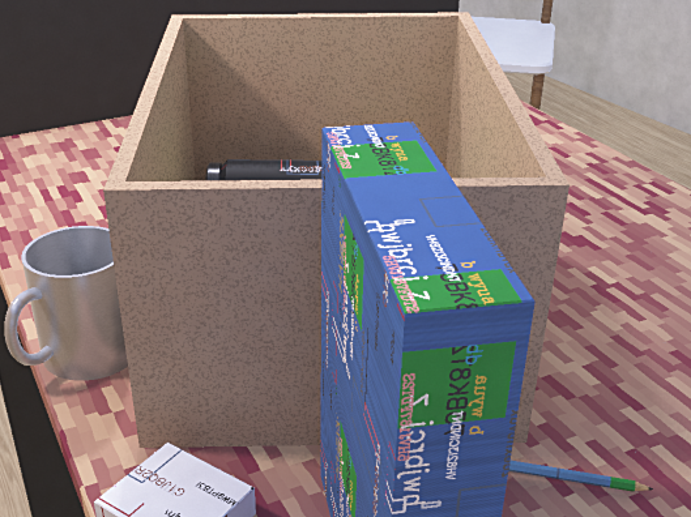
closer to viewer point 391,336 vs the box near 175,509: point 391,336
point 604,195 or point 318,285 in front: point 318,285
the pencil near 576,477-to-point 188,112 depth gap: 286 millimetres
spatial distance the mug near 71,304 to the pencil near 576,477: 412 millimetres
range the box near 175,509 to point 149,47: 810 millimetres
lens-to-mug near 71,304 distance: 724 millimetres
